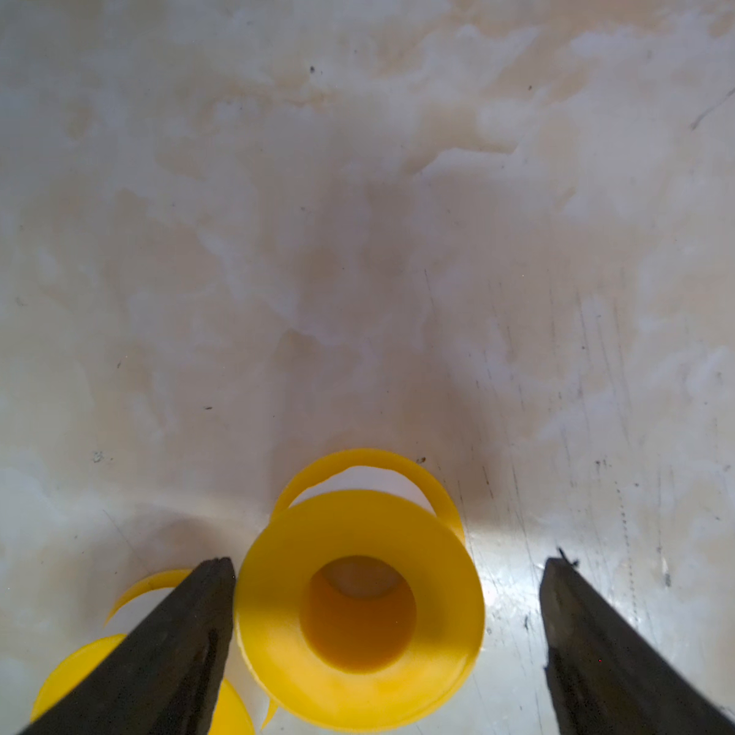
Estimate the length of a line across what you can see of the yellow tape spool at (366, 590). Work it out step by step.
True size ≈ 5.4 cm
Endpoints: (237, 631), (470, 558)
Size in pixels = √((470 - 237)² + (631 - 558)²) = 244 px
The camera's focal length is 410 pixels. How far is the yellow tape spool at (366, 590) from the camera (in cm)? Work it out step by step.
Depth = focal length · true size / size in pixels = 410 · 5.4 / 244 = 9.1 cm
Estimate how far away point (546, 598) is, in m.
0.092
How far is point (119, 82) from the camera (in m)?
0.104
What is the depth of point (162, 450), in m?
0.115
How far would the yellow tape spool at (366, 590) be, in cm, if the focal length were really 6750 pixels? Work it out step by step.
Depth = focal length · true size / size in pixels = 6750 · 5.4 / 244 = 149.4 cm
